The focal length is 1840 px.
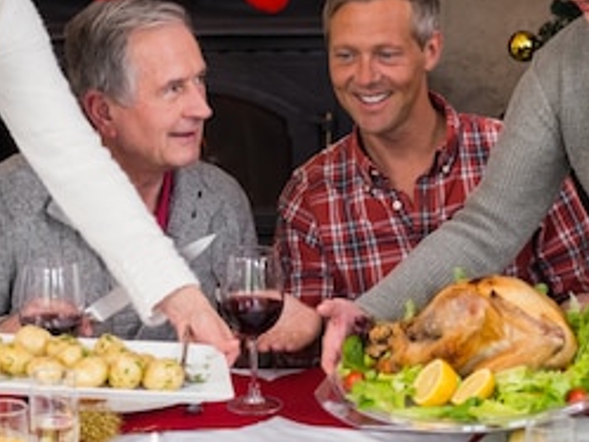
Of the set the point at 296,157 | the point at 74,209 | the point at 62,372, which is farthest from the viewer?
the point at 296,157

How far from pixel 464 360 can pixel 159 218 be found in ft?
2.37

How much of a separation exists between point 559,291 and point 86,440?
3.37ft

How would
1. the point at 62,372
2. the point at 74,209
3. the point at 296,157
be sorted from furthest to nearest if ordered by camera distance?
the point at 296,157, the point at 74,209, the point at 62,372

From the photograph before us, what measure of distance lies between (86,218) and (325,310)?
378mm

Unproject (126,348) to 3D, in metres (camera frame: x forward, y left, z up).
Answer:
(2.13, 0.19, -0.15)

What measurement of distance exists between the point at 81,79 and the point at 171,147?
0.21 metres

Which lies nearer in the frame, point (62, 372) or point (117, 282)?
point (62, 372)

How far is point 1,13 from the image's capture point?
2445 millimetres

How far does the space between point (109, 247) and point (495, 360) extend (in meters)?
0.60

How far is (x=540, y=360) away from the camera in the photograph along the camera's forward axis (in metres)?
2.09

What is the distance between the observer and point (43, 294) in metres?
2.17

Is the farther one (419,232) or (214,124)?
(214,124)

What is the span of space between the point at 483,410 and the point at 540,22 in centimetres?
297

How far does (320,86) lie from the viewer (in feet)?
15.3

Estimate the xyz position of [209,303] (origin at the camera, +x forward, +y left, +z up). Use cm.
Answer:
(248, 11, -11)

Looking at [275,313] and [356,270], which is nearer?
[275,313]

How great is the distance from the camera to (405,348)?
84.1 inches

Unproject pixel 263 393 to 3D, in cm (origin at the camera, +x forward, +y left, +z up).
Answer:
(233, 4, -22)

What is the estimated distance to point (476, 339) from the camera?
82.8 inches

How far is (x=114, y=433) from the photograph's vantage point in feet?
6.75

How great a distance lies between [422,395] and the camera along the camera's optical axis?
2.03 metres

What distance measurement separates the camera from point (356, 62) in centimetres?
277
